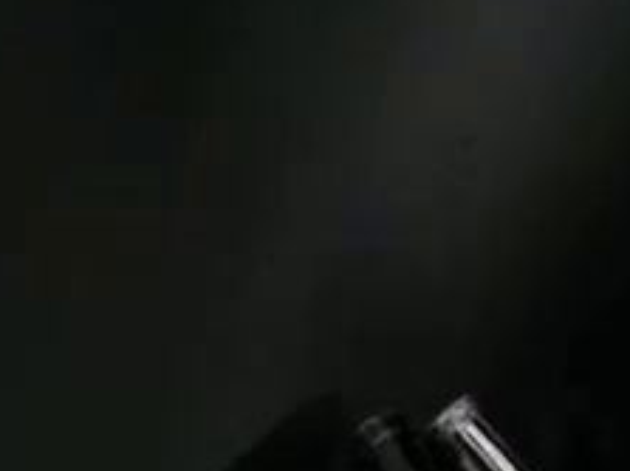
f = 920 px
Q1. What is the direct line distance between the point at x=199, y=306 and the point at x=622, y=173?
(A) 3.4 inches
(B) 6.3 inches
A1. (A) 3.4 inches

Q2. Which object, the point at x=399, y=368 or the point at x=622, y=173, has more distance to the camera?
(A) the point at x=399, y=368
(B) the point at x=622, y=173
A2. (B) the point at x=622, y=173

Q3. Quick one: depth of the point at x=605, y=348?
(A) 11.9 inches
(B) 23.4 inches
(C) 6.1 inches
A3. (C) 6.1 inches

